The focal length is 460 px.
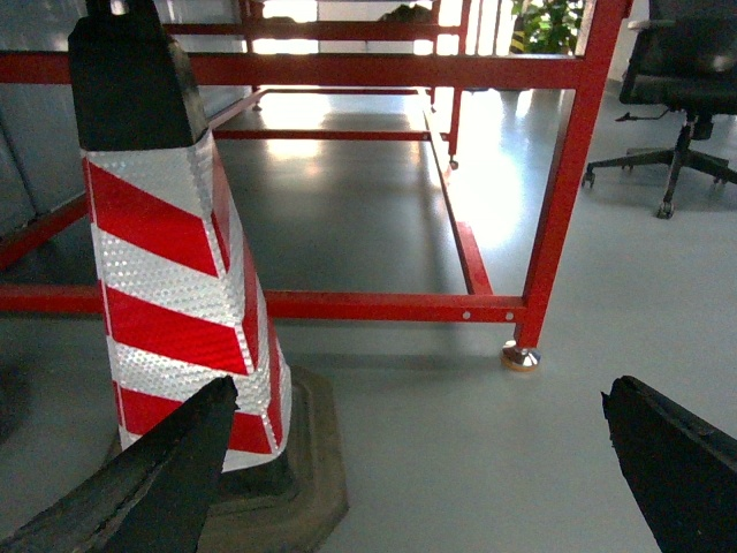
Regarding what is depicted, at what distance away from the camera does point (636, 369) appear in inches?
36.01

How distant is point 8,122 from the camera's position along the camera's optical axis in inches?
46.94

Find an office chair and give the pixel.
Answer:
(681, 92)

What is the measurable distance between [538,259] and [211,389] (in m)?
0.777

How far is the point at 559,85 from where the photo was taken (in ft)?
2.042

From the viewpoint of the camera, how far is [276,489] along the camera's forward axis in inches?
24.59

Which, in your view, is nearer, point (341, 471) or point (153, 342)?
point (153, 342)

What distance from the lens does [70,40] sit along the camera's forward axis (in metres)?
0.397

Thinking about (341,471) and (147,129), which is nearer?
(147,129)

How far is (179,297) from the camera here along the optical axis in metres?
0.490

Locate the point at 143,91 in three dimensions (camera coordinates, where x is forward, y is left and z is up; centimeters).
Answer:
(41.3, 21.1, 17.6)

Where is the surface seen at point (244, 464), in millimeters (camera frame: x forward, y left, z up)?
(594, 171, -232)

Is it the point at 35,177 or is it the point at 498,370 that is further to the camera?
the point at 35,177

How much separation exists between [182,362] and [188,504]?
1.583 feet

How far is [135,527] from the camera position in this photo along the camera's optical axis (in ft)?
0.210

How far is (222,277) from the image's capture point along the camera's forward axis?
493 mm

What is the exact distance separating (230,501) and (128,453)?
24.58 inches

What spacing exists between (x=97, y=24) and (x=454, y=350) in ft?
2.565
